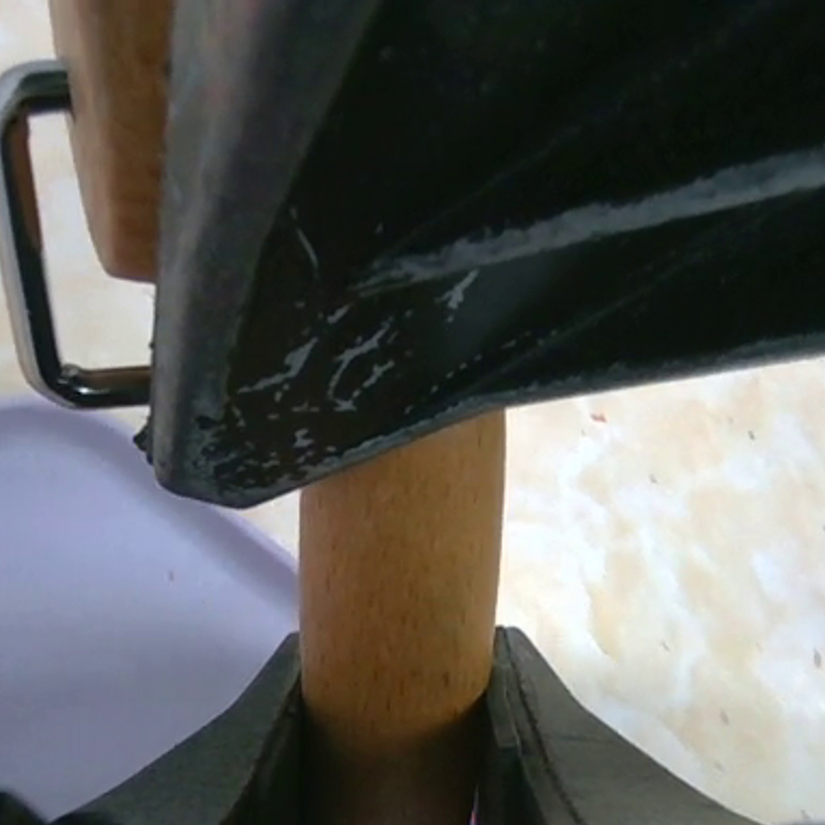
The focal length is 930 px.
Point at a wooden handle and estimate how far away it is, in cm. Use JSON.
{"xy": [397, 518], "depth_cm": 10.3}
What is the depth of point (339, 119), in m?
0.044
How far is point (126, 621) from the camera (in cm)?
21.3
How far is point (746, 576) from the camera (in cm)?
26.3
